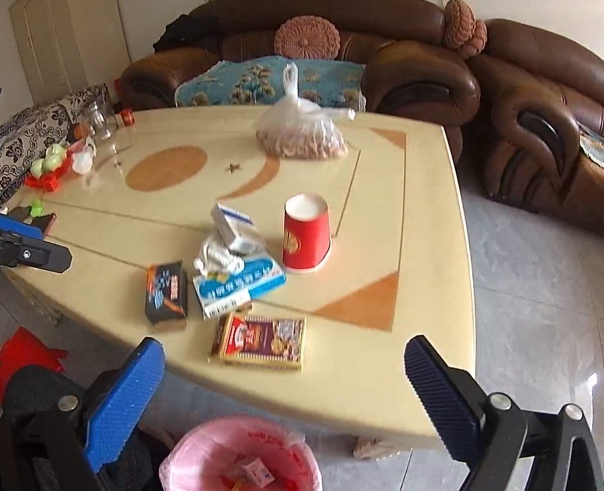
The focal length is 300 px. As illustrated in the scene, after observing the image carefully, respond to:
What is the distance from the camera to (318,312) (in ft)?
1.216

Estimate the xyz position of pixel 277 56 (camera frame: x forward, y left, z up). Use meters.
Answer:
(1.393, 0.114, 1.016)

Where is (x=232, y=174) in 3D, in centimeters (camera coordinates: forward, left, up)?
(60.0, 14.3, 14.7)

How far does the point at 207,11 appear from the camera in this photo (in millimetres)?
1503

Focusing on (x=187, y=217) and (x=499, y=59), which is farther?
(x=499, y=59)

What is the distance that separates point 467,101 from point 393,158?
26.56 inches

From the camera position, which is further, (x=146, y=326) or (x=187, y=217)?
(x=187, y=217)

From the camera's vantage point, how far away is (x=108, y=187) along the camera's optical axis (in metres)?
0.608

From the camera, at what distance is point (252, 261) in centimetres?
40.0

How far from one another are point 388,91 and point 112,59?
2525 millimetres

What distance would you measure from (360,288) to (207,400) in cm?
58.2

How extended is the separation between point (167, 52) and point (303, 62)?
2.702 ft

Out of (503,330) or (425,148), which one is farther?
(503,330)

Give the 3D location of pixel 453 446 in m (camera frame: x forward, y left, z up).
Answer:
(0.068, -0.047, -0.060)

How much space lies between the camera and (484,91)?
3.530 ft

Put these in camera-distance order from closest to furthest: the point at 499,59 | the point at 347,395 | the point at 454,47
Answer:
1. the point at 347,395
2. the point at 499,59
3. the point at 454,47

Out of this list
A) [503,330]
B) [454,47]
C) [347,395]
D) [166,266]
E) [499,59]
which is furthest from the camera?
[454,47]

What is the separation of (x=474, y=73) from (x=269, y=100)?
1.081m

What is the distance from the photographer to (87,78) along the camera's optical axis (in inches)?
71.62

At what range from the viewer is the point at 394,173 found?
1.917 feet

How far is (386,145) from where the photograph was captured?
0.666 metres

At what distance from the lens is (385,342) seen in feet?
1.109

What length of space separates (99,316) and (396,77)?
3.982ft
